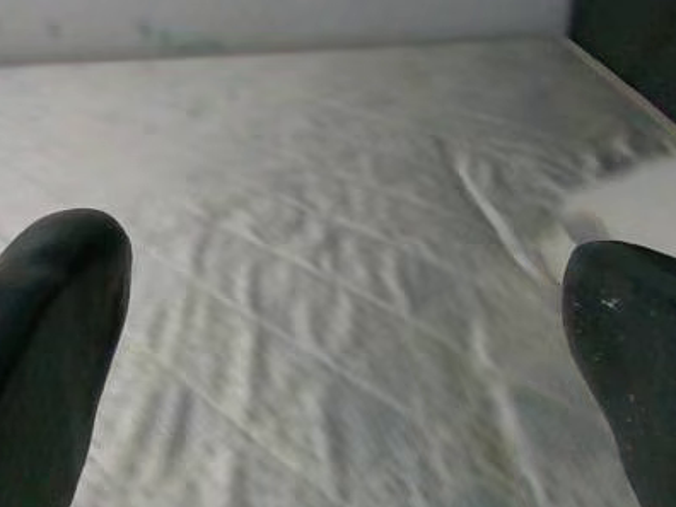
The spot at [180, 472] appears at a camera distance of 50.5cm.
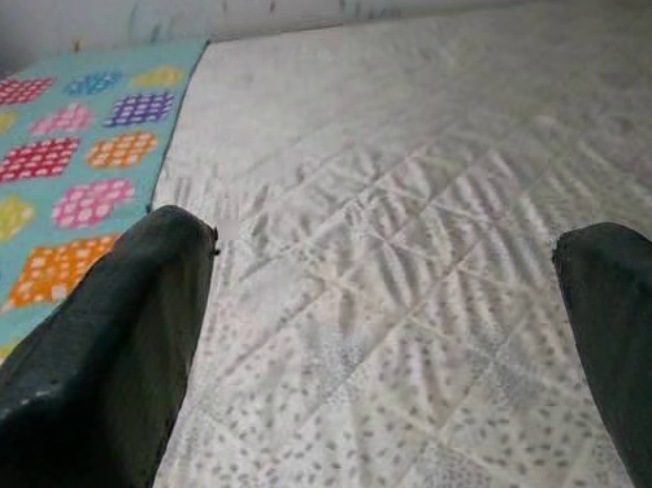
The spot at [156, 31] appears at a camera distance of 135.3cm.
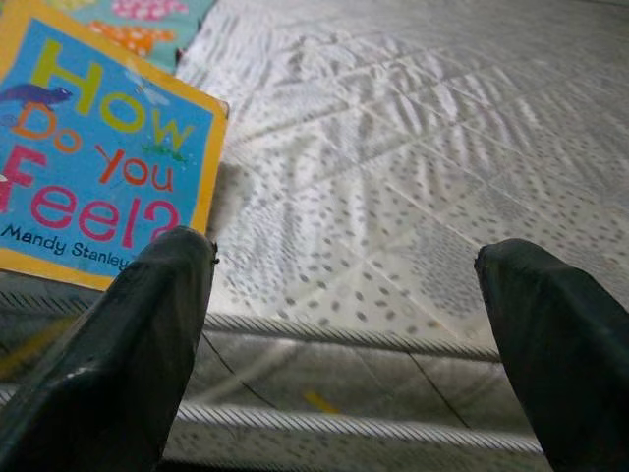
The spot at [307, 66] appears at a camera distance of 60.2cm.
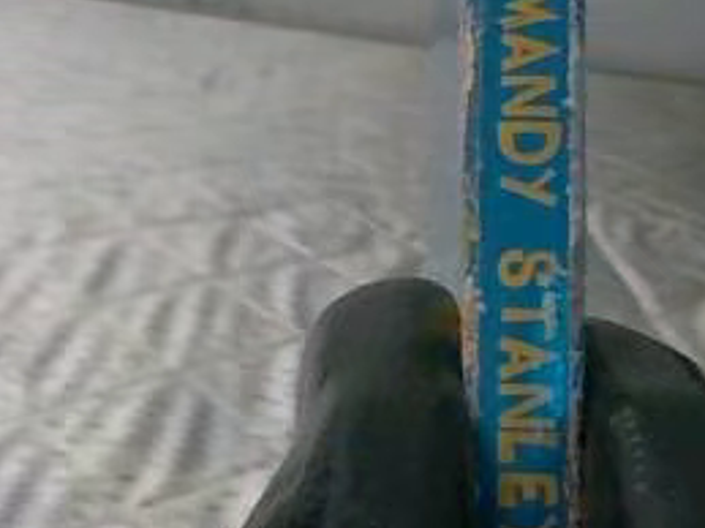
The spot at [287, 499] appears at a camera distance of 7.1cm.
